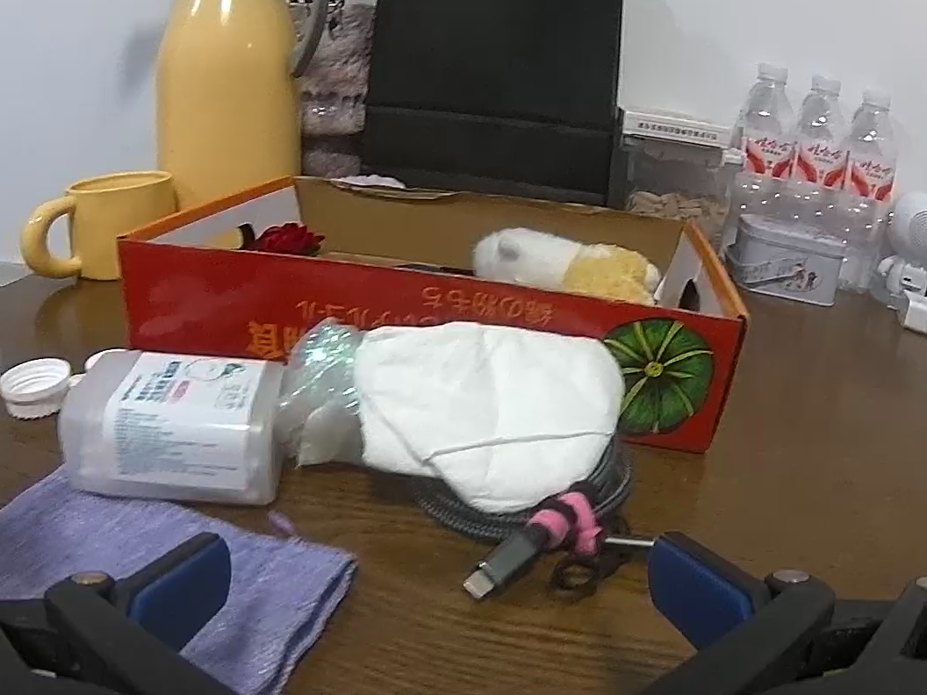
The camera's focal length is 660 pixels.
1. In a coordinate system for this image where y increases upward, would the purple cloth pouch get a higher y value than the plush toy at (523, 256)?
No
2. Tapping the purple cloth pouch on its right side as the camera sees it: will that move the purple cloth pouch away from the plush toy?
Yes
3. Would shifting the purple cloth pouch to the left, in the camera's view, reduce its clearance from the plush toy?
No
